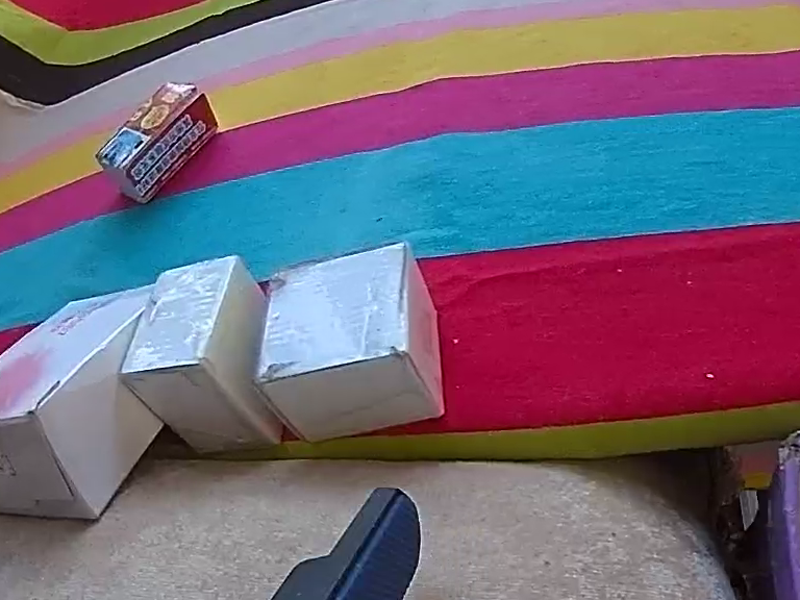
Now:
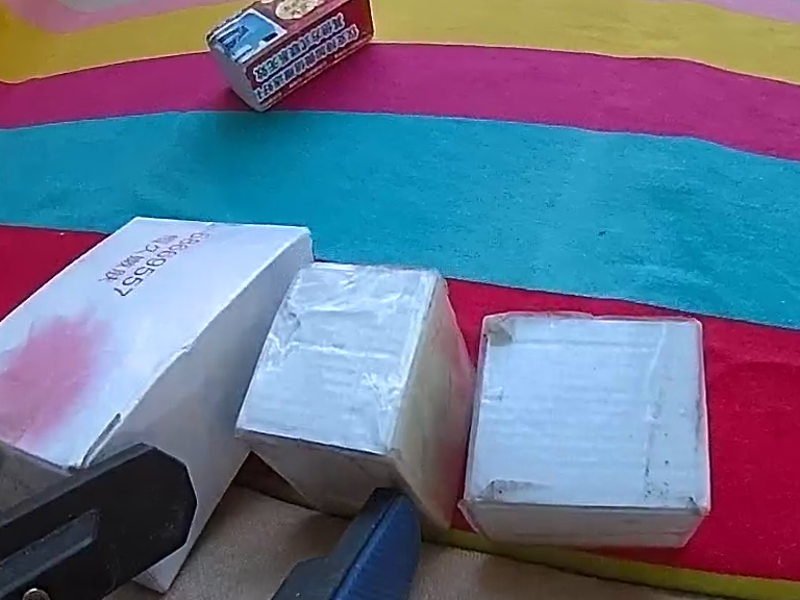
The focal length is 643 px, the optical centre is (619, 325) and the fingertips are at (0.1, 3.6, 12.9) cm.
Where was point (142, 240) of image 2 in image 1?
[73, 309]
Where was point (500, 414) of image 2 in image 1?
[276, 327]
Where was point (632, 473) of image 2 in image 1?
[357, 341]
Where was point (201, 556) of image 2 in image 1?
[119, 497]
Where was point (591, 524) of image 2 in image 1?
[347, 394]
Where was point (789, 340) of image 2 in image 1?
[518, 256]
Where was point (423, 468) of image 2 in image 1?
[235, 378]
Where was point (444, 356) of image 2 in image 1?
[247, 306]
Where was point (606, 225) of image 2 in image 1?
[382, 213]
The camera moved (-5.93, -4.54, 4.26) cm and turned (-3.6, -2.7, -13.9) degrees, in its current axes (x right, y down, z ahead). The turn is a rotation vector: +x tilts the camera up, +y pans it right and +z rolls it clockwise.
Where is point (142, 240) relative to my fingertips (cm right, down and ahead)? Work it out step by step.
Same point in image 1: (73, 309)
Lens distortion: too large to triangulate
Depth ≈ 13.1 cm
Right of the camera ≈ -12.3 cm
Down from the camera ≈ -2.2 cm
From the fingertips = (right, down, depth) − fingertips = (-12.3, -2.2, 13.1) − (0.1, 3.6, 12.9) = (-12.4, -5.8, 0.2) cm
Would the fingertips close on that exact spot? no
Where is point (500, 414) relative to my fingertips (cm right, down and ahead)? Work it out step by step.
Same point in image 1: (276, 327)
Lens distortion: noticeable, but triangulation still works here
Corrected for the turn = (276, 327) rotated by (3.6, 2.7, 13.9) degrees = (326, 210)
Disparity in y = 210 − 414 = -204 px
Pixels from centre = 210 − 325 = -115 px
Depth = (focal length × move down − pixels from centre × move ahead) / disparity = (643 × (-4.54) − (-115) × 4.26) / (-204) = (-2919.22 − (-489.9)) / (-204) = -2429.32 / (-204) = 11.9 cm
Right of the camera = (x − centre x) × depth / focal length = (500 − 619) × 11.9 / 643 = -2.2 cm
Down from the camera = (y − centre y) × depth / focal length = (414 − 325) × 11.9 / 643 = 1.6 cm
From the fingertips = (right, down, depth) − fingertips = (-2.2, 1.6, 11.9) − (0.1, 3.6, 12.9) = (-2.3, -2.0, -1.0) cm
Would the fingertips close on that exact spot? no
